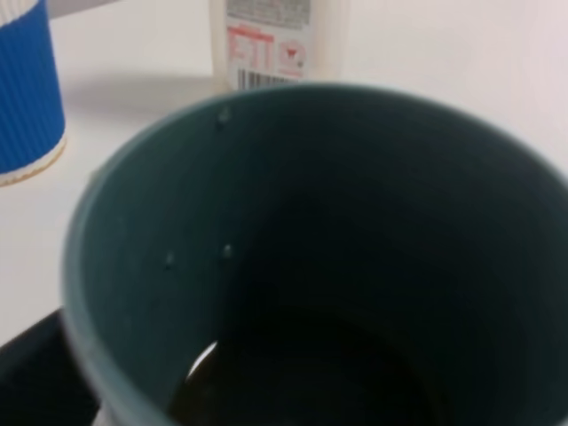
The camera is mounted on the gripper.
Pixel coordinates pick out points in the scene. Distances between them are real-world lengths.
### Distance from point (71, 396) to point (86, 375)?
roughly 0.5 centimetres

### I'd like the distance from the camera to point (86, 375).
roughly 8.9 centimetres

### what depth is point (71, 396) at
roughly 8.4 centimetres

